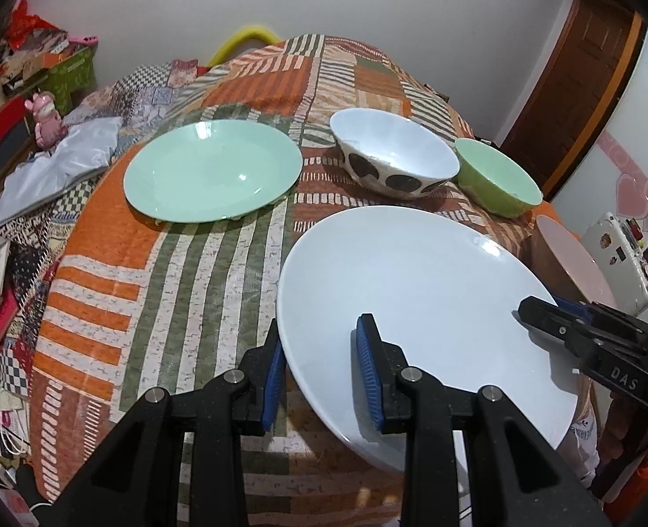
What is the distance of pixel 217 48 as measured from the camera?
1.046 meters

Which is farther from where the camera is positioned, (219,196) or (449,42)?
(449,42)

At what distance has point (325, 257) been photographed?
14.3cm

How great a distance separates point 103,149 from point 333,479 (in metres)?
0.683

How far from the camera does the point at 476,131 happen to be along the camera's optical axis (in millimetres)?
1849

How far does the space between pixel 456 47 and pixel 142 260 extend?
6.613ft

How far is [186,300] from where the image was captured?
0.160m

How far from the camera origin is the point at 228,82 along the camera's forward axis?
15.91 inches

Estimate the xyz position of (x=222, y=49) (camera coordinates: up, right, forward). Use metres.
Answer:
(1.153, -0.551, 1.040)

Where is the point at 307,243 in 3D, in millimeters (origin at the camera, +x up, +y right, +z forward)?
(11, -9, 144)

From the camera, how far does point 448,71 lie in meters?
1.358

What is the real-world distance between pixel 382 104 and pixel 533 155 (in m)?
1.965

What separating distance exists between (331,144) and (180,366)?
284 mm

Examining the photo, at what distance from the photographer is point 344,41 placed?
1.884ft

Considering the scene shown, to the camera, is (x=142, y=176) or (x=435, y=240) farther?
(x=142, y=176)

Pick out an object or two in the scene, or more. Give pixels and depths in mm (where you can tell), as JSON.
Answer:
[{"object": "green bowl", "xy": [497, 179]}, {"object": "spotted white bowl", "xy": [394, 152], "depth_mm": 302}, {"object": "wooden door", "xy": [583, 73]}, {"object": "large white plate", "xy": [412, 289], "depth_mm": 153}, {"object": "mint green plate", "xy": [212, 177], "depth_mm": 237}]

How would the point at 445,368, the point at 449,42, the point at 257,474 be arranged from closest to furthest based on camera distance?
1. the point at 257,474
2. the point at 445,368
3. the point at 449,42

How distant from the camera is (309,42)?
1.764 feet
